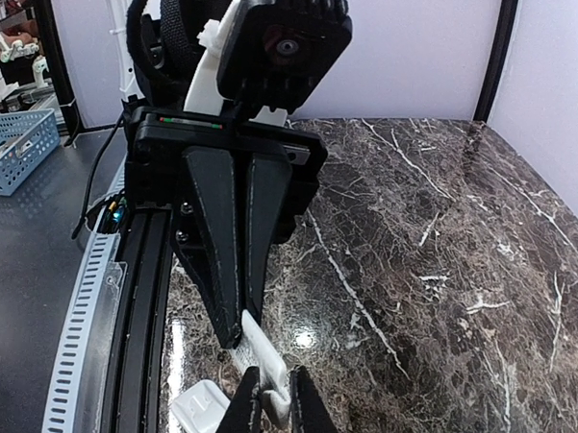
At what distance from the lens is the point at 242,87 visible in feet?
0.36

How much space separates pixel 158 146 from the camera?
130mm

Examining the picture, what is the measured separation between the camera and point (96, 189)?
486 mm

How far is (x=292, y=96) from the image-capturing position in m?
0.12

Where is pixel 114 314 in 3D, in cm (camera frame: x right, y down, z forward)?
(-19.4, 11.1, 32.2)

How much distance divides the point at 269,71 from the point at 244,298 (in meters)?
0.08

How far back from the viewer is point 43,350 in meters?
0.28

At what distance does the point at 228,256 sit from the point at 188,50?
13.1 centimetres

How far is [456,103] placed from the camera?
0.75 m

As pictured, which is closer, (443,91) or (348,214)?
(348,214)

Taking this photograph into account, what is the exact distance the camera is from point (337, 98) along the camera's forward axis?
70.4 cm

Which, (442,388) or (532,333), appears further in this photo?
(532,333)

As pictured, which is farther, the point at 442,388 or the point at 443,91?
the point at 443,91

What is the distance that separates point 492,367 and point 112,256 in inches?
18.65

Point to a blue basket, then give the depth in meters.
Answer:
(10, 150), 0.439 meters

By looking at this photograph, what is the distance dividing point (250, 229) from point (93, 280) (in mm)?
327

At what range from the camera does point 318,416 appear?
0.07 meters

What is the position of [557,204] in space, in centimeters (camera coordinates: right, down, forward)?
(51.8, -2.0, 49.1)
